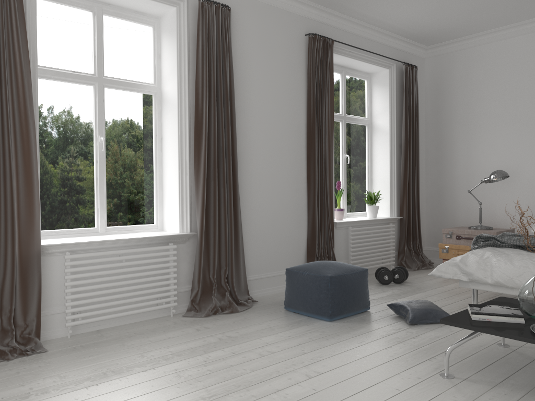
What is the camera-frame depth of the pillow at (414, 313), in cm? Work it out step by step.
Edges: (387, 304), (449, 315)
Actual span across the view ≈ 49.8 cm
Span in the image = √((449 - 387)² + (315 - 304)²) = 63 px
Focal length ≈ 460 px
Distance = focal length × actual span / span in the image = 460 × 49.8 / 63 = 363.6 cm
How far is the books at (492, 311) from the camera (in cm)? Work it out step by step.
Edges: (468, 308), (521, 312)
Actual span across the view ≈ 29.5 cm
Span in the image = √((521 - 468)² + (312 - 308)²) = 53 px
Distance = focal length × actual span / span in the image = 460 × 29.5 / 53 = 256.0 cm
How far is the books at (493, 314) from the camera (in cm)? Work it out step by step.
Edges: (468, 311), (523, 315)
Actual span across the view ≈ 30.4 cm
Span in the image = √((523 - 468)² + (315 - 311)²) = 55 px
Distance = focal length × actual span / span in the image = 460 × 30.4 / 55 = 254.3 cm
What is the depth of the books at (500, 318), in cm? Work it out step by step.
Edges: (471, 317), (524, 319)
Actual span across the view ≈ 29.6 cm
Span in the image = √((524 - 471)² + (319 - 317)²) = 53 px
Distance = focal length × actual span / span in the image = 460 × 29.6 / 53 = 256.9 cm
